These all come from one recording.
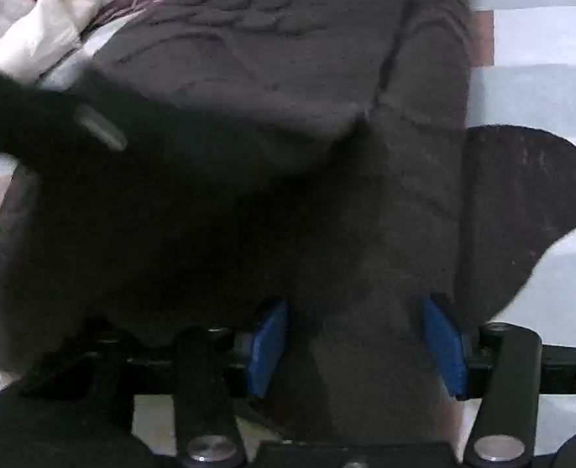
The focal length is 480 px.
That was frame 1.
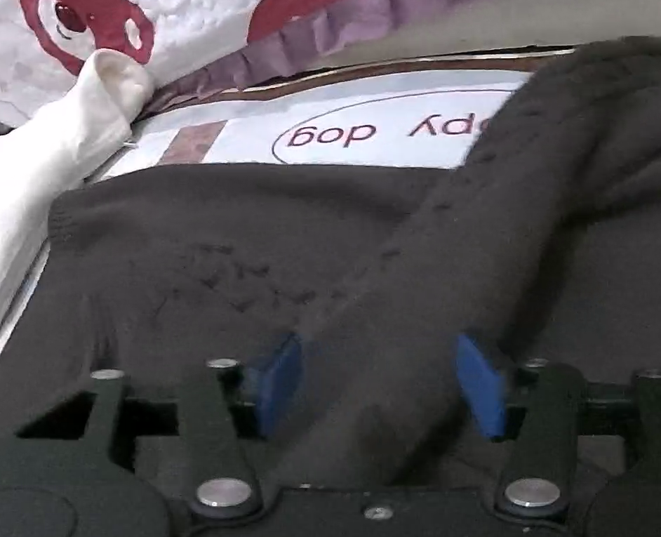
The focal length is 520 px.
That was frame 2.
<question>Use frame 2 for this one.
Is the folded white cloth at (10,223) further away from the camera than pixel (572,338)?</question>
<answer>Yes</answer>
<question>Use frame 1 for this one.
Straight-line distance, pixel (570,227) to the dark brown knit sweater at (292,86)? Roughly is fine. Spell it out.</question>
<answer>Five inches</answer>
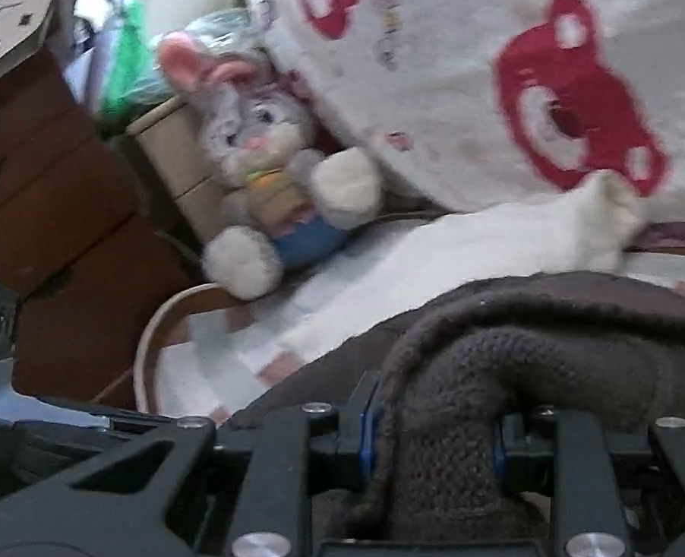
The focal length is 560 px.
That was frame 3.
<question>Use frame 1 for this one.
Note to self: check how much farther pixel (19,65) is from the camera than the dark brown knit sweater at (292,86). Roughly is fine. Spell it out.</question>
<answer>Fourteen inches</answer>
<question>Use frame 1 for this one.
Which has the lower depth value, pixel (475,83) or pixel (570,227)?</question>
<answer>Pixel (570,227)</answer>
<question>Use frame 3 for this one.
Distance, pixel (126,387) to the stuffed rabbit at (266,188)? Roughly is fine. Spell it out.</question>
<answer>Fifteen inches</answer>
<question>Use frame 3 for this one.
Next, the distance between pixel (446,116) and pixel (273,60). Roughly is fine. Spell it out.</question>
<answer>Sixteen inches</answer>
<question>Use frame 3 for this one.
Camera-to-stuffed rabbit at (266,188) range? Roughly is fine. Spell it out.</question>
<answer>Thirty-five inches</answer>
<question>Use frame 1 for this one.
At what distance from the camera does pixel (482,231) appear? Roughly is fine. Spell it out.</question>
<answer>Eight inches</answer>
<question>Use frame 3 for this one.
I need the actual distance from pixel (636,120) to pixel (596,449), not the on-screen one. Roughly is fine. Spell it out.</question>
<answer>Twenty-one inches</answer>
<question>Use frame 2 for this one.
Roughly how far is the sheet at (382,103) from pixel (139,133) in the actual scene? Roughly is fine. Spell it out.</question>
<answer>Twelve inches</answer>
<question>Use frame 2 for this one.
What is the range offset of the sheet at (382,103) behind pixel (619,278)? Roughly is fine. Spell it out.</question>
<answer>Eight inches</answer>
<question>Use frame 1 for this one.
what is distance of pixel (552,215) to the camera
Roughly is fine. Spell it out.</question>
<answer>Eight inches</answer>
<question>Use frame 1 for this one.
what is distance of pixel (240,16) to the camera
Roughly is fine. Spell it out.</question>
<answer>Eleven inches</answer>
